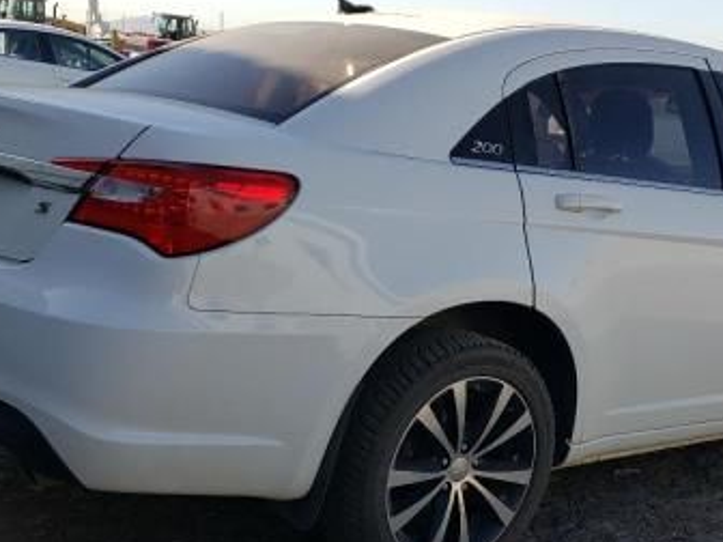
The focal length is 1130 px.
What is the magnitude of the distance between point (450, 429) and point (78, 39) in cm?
1329

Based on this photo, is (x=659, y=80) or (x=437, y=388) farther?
(x=659, y=80)

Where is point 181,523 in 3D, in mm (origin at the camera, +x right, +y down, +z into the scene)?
(-561, 793, 3566)

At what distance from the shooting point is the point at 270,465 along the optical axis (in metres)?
2.83

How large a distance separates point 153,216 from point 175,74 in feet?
3.77

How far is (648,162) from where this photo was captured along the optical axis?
359 centimetres

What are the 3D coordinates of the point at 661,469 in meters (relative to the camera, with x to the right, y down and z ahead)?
(1.19, 0.78, 4.34)

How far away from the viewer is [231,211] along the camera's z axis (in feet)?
8.85

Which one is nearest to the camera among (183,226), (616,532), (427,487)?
(183,226)

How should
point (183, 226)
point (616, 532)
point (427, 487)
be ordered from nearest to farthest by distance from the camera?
point (183, 226) → point (427, 487) → point (616, 532)

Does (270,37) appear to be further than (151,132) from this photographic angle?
Yes

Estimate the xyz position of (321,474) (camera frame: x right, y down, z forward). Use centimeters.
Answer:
(-10, 53, 295)

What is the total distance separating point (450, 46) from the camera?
3.30m

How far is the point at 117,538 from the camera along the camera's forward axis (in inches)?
135

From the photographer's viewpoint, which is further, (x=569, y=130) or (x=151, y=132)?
(x=569, y=130)

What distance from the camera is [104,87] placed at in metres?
3.78

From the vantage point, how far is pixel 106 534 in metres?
3.46

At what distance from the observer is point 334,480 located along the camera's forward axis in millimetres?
2997

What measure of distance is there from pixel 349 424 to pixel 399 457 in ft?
0.63

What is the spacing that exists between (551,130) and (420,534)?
4.09 ft

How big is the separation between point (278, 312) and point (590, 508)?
67.5 inches

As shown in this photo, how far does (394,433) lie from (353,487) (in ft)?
0.58

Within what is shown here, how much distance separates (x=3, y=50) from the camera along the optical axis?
1476 centimetres
